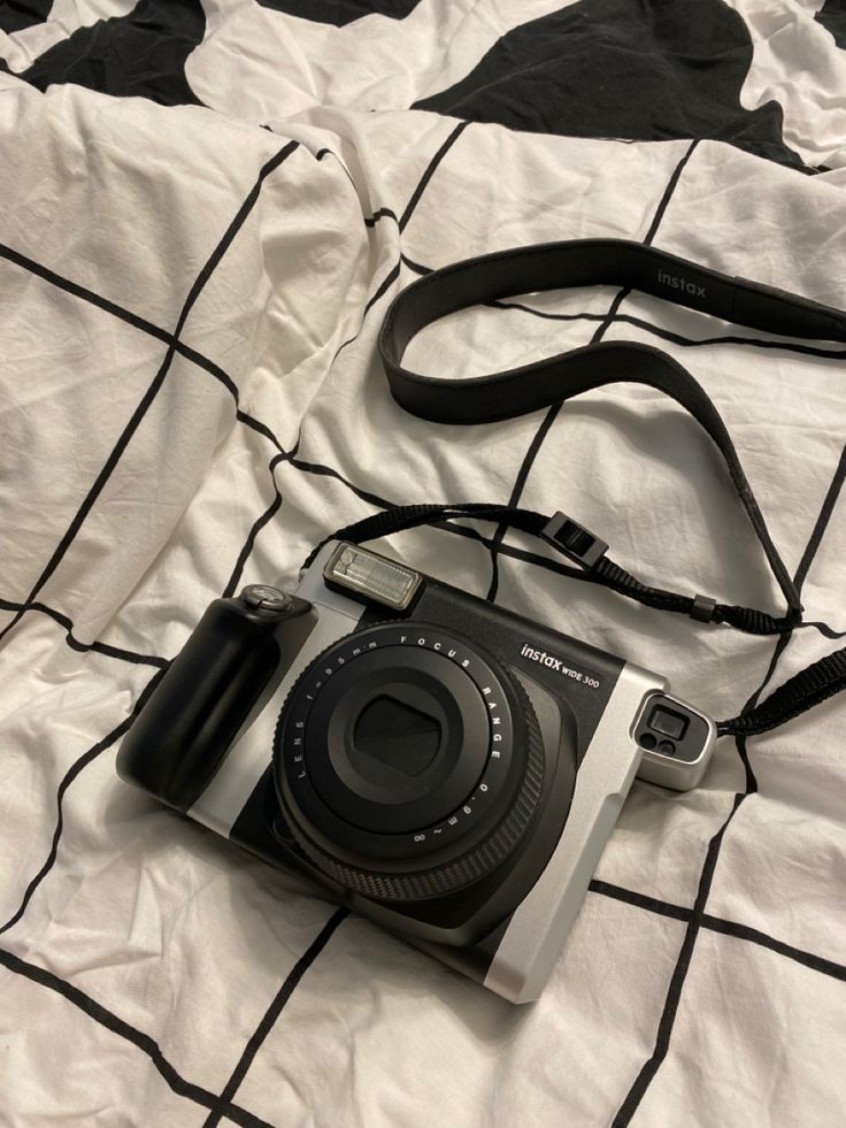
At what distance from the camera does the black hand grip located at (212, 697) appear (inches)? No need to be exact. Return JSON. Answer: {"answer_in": 16}
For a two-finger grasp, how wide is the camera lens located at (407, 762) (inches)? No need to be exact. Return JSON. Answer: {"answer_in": 3}
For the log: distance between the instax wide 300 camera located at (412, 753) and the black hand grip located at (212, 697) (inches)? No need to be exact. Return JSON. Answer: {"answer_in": 3}
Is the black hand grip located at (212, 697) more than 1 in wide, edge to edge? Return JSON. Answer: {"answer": true}
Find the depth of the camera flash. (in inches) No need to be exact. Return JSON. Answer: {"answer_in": 17}
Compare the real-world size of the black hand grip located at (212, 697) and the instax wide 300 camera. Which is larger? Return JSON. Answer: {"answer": "instax wide 300 camera"}
